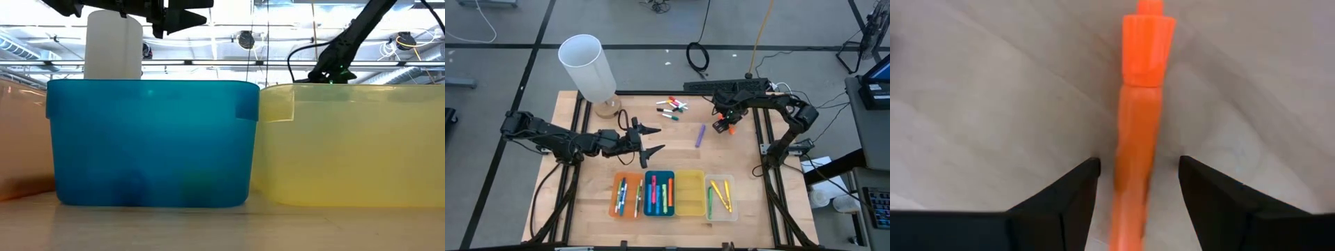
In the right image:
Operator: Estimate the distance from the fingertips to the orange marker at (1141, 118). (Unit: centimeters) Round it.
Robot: The orange marker at (1141, 118) is located 3 cm from the end effector's fingertips.
